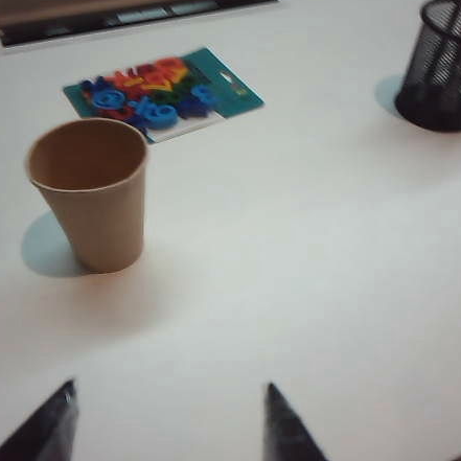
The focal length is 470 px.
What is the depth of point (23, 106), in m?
0.489
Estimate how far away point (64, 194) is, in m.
0.279
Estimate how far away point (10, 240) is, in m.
0.370
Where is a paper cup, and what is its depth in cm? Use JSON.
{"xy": [93, 205], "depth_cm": 28.8}
